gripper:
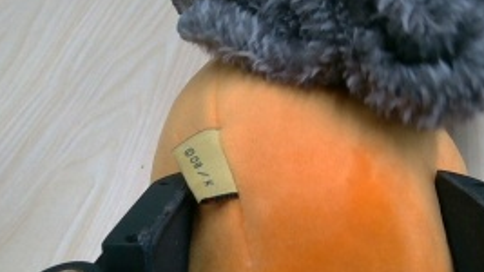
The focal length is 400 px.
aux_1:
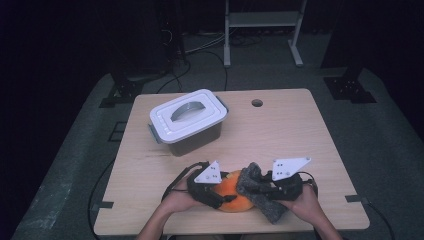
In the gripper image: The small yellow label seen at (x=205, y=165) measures 10 millimetres across.
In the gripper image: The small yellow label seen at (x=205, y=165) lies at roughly 83 millimetres from the camera.
